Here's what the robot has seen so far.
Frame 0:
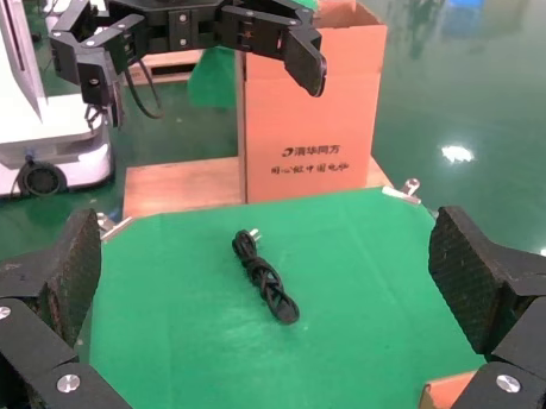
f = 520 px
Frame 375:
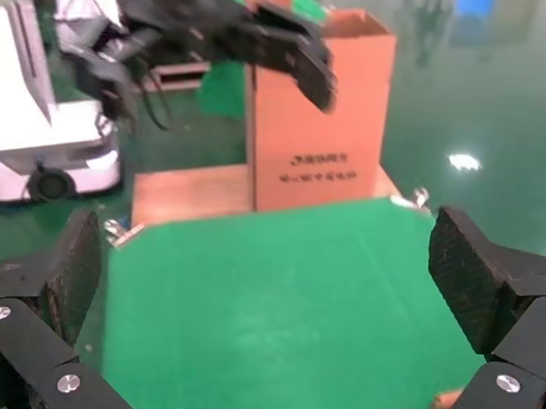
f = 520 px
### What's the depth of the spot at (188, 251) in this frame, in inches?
35.1 inches

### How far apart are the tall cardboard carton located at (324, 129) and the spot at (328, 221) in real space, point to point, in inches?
8.1 inches

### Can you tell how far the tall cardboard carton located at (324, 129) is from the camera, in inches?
41.8 inches

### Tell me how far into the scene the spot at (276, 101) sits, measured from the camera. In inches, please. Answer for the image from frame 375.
40.0 inches

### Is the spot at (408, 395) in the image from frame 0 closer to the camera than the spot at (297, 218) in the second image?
yes

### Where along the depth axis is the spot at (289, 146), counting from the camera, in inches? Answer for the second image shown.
42.1 inches

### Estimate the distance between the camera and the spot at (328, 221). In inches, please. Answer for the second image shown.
38.2 inches

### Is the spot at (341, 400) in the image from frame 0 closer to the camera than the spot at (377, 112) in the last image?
yes

